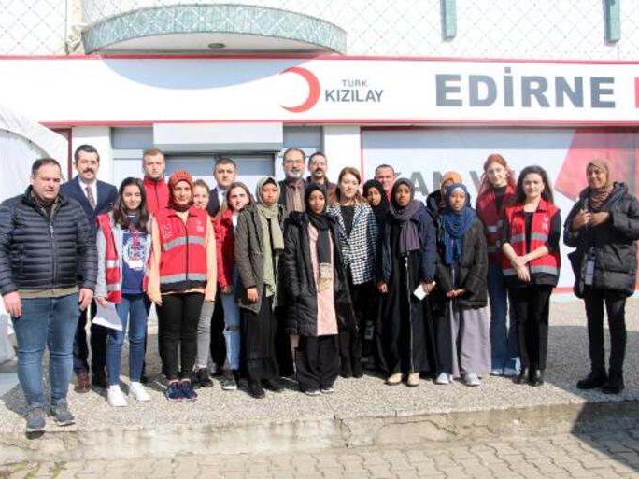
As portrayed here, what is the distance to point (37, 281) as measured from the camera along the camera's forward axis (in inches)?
167

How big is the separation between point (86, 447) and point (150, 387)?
3.52ft

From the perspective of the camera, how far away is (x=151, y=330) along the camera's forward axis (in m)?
8.14

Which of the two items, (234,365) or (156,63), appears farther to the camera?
(156,63)

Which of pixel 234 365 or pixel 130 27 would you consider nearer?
pixel 234 365

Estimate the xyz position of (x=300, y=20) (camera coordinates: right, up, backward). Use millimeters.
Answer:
(-276, 3149, -8958)

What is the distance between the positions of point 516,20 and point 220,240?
751 centimetres

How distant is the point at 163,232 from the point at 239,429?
1609mm

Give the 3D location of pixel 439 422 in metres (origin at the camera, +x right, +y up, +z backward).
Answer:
(0.88, -1.34, -4.59)

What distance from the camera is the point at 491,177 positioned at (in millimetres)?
5616

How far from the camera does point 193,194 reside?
17.3ft

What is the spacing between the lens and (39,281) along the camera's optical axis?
424 cm

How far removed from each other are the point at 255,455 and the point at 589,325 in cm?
290

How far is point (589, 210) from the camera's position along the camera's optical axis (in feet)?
16.7

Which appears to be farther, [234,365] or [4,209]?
[234,365]

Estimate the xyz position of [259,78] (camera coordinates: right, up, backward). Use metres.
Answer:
(-0.90, 2.41, -9.35)

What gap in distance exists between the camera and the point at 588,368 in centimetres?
582

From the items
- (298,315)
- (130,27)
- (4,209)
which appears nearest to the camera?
(4,209)

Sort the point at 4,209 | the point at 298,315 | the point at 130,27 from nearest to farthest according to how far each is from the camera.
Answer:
the point at 4,209, the point at 298,315, the point at 130,27

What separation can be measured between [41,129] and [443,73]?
20.0ft

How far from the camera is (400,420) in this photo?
4538mm

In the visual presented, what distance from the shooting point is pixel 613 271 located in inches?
193

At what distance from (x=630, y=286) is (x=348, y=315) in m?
2.22
